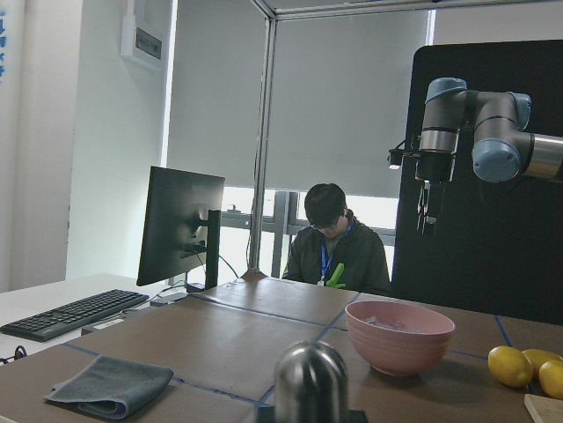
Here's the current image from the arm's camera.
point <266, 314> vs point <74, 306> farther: point <74, 306>
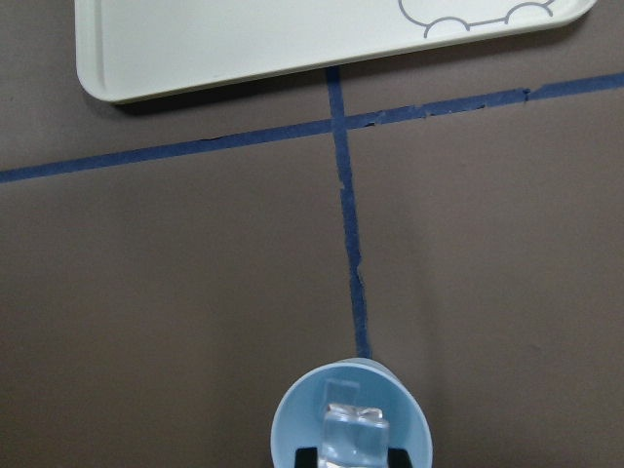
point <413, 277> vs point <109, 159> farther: point <109, 159>
